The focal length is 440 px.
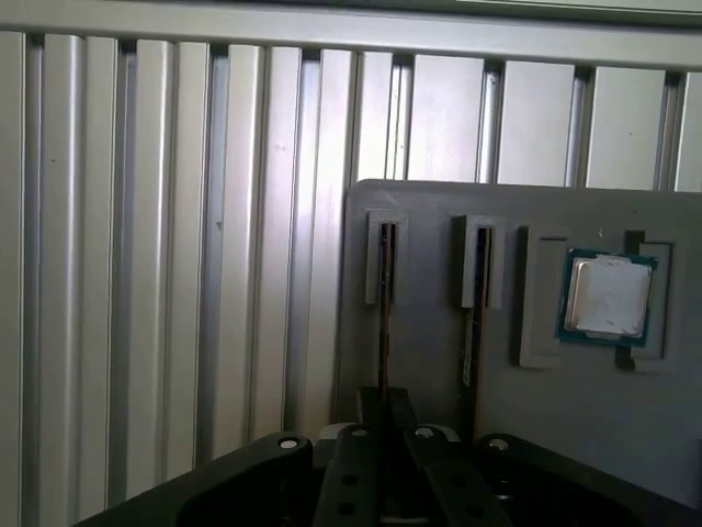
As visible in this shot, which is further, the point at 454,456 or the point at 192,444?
the point at 192,444

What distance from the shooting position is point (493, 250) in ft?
0.535

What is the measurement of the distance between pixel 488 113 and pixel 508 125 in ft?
0.033

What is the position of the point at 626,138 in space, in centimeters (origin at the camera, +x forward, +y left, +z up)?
(18.6, -11.9, 5.6)

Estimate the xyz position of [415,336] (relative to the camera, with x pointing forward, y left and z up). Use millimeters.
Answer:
(184, -27, -29)

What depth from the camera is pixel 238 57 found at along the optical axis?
0.607 ft

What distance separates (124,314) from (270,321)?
0.066 m

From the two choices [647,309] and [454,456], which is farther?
[647,309]

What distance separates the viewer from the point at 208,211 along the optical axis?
0.622 ft

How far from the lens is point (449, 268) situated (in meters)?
0.181

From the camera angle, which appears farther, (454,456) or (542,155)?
(542,155)

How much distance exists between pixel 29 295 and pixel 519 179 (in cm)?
22.3

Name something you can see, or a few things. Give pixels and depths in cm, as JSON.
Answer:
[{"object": "ram", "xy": [385, 275], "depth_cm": 17.7}, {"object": "processor chip", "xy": [607, 295], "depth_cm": 17.1}, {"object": "holder", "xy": [427, 329], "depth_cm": 18.4}]

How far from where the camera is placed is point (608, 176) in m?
0.187

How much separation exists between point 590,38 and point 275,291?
0.572ft

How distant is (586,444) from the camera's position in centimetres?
18.7

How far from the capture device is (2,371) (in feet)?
0.634

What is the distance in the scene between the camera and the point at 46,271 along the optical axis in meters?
0.191
